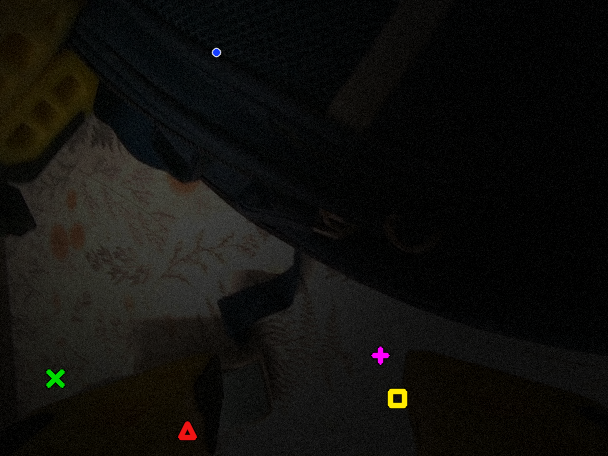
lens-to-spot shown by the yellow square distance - 21 centimetres.
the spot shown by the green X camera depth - 42 centimetres.
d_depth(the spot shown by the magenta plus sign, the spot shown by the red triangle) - 14 centimetres.
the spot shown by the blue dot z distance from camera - 10 centimetres.
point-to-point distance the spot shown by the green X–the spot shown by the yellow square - 41 centimetres.
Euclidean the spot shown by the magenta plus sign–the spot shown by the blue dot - 18 centimetres.
